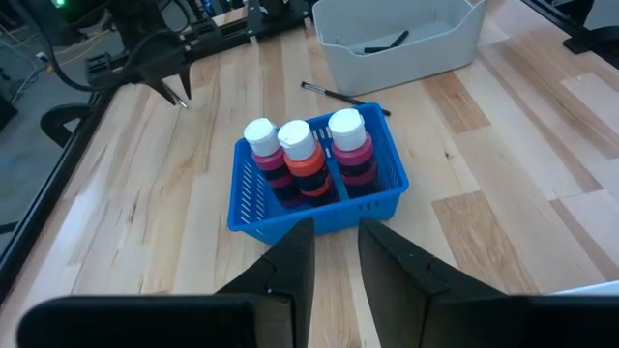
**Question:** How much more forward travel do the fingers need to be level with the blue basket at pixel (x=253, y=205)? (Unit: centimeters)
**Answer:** 18.7

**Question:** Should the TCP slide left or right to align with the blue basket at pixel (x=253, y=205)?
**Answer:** left

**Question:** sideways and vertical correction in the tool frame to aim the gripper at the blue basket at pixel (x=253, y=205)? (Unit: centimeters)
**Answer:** 6.8 left and 7.8 down

